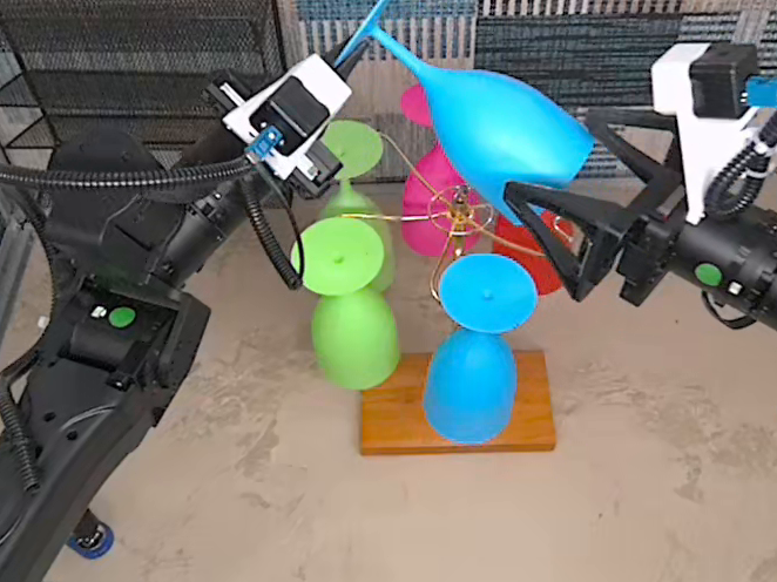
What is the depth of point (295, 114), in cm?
55.2
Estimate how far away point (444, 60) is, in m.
1.124
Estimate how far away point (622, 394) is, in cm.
102.3
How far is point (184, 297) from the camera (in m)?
0.539
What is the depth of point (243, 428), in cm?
99.7
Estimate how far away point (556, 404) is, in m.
1.013
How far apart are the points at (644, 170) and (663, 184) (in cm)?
9.1
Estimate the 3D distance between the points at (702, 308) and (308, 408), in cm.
56.4
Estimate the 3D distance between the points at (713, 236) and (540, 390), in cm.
54.5
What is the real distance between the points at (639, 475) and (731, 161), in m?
0.565
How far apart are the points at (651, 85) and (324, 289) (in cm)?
32.2
